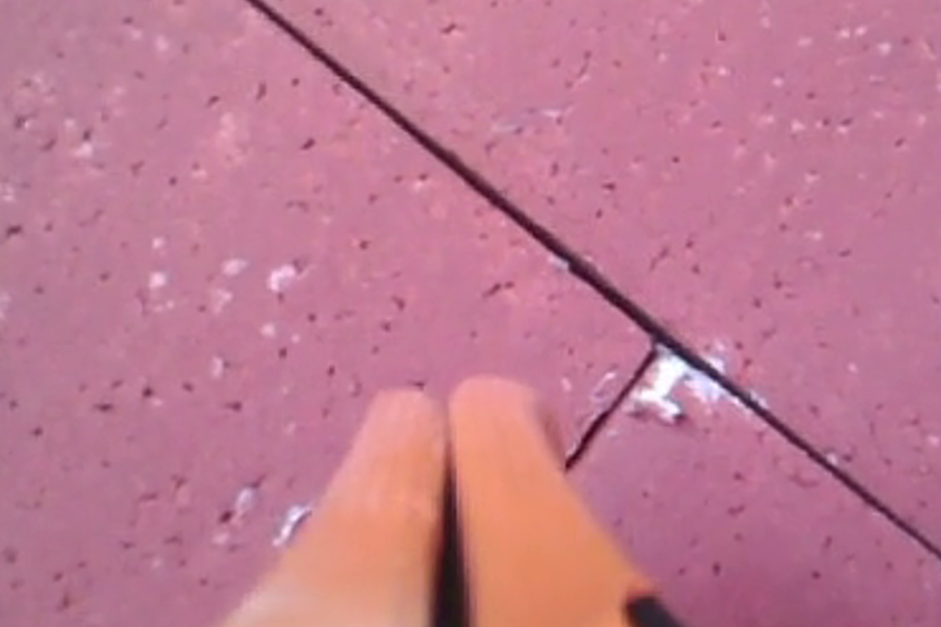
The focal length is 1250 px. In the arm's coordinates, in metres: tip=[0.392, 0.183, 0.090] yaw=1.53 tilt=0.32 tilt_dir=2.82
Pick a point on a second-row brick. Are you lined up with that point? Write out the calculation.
Second-row brick: pixel (36, 305)
Where the gripper would land: (412, 353)
Offset right in the image ≈ -0.051 m
Offset up in the image ≈ 0.007 m
Image right, in the arm's axes = (cos(yaw), sin(yaw)) = (cos(1.53), sin(1.53)) = (0.041, 0.999)
Image up, in the arm's axes = (-sin(yaw), cos(yaw)) = (-0.999, 0.041)
Move = offset right × image right + offset up × image up = -0.051 × (0.041, 0.999) + 0.007 × (-0.999, 0.041) = (-0.009, -0.051) m
Goal = tip + move = (0.392, 0.183) + (-0.009, -0.051) = (0.383, 0.132) m
Length of the move = √((-0.009)² + (-0.051)²) = 0.052 m
Lined up (within 0.02 m)? 0.052 ≥ 0.02, so no
